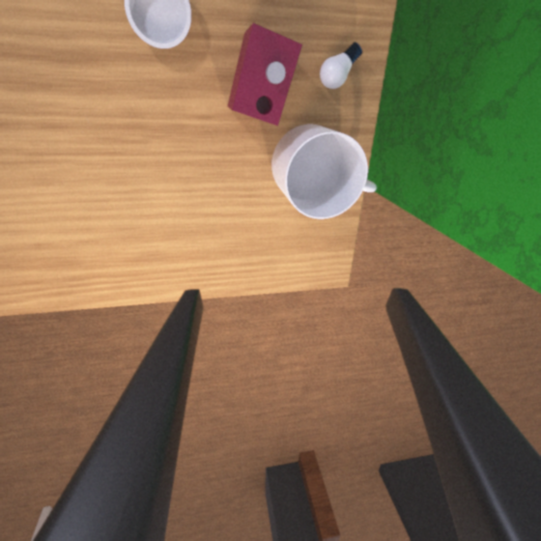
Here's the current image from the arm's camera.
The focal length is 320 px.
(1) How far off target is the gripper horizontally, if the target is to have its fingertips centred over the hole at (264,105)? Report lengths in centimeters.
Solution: 6.0 cm
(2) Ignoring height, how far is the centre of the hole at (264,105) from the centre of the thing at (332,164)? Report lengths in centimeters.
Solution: 10.4 cm
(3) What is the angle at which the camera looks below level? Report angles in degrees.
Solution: 58°
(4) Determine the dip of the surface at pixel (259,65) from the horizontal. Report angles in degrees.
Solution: 0°
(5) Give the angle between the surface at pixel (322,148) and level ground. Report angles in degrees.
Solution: 0°
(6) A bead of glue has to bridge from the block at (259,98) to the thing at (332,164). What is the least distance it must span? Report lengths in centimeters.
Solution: 2.9 cm
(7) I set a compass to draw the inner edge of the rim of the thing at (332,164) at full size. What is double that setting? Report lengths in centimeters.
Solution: 9.7 cm
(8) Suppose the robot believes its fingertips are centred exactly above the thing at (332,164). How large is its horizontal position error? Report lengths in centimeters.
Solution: 11.4 cm
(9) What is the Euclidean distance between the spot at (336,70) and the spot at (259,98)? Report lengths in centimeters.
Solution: 9.8 cm
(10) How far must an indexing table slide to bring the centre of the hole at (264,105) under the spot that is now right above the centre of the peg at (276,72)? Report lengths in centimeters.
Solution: 3.1 cm
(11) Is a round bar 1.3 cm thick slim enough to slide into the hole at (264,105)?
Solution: yep
